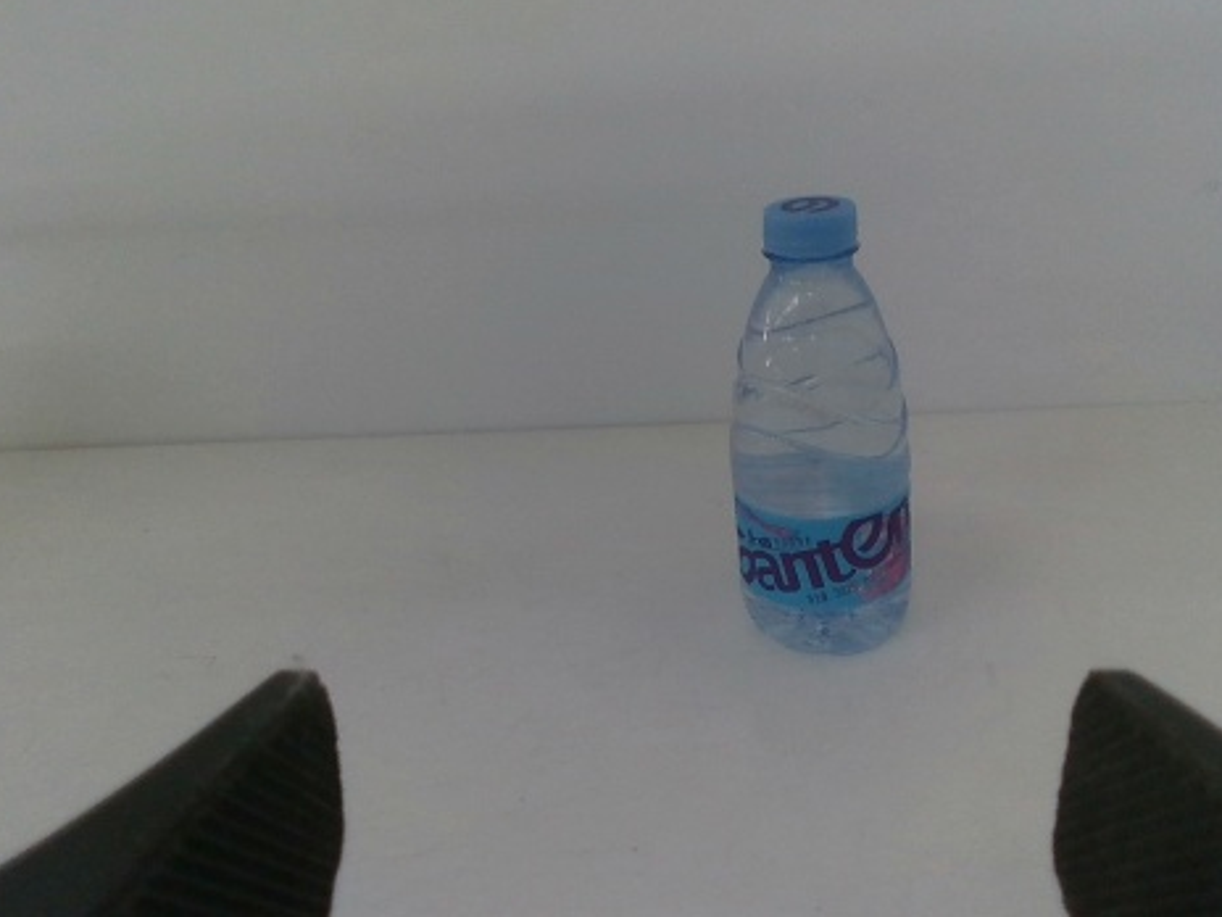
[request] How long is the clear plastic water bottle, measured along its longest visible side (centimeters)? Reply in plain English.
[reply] It's 16.0 cm long.
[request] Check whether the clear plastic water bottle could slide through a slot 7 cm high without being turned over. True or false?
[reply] False.
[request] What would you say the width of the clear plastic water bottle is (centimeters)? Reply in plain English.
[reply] Close to 5.9 cm.
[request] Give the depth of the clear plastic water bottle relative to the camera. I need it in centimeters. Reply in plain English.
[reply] 40.4 cm, roughly.
